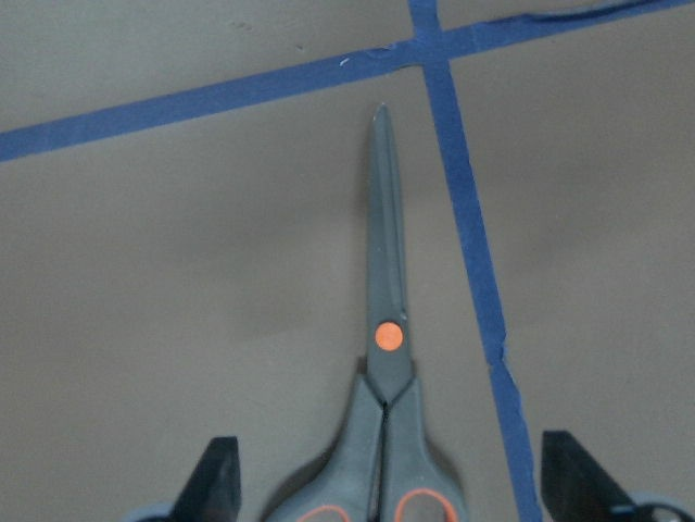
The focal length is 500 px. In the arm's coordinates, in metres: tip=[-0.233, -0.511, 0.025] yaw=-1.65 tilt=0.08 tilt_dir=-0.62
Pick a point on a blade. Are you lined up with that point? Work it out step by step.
Blade: at (389, 367)
Spot straight below the gripper: (379, 417)
Error right in the picture ≈ 0.003 m
Error up in the picture ≈ 0.019 m
Picture right, in the arm's axes = (cos(yaw), sin(yaw)) = (cos(-1.65), sin(-1.65)) = (-0.079, -0.997)
Picture up, in the arm's axes = (-sin(yaw), cos(yaw)) = (0.997, -0.079)
Move = error right * picture right + error up * picture up = 0.003 * (-0.079, -0.997) + 0.019 * (0.997, -0.079) = (0.019, -0.004) m
Target = tip + move = (-0.233, -0.511) + (0.019, -0.004) = (-0.214, -0.515) m
Length of the move = sqrt(0.019^2 + (-0.004)^2) = 0.019 m
Lined up (within 0.02 m)? 0.019 < 0.02, so yes
